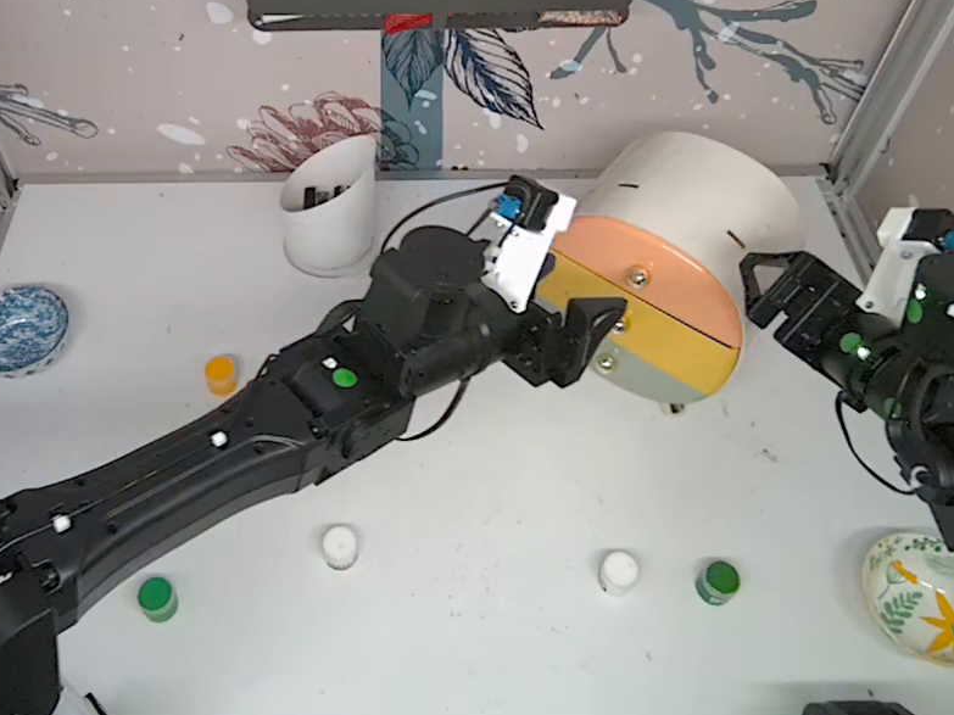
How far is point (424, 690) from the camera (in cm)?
81.6
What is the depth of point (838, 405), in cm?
65.0
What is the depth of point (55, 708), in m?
0.47
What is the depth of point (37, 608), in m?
0.41
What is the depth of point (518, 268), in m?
0.63
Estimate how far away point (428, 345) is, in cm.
57.2
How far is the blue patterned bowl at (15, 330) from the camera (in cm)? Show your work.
Real size ≈ 10.4 cm
Edges: (15, 286), (15, 375)
Size in the image = 375 - 286 = 89 px
Focal length ≈ 890 px
Distance from the camera = focal length * real size / size in the image = 890 * 10.4 / 89 = 104.0 cm
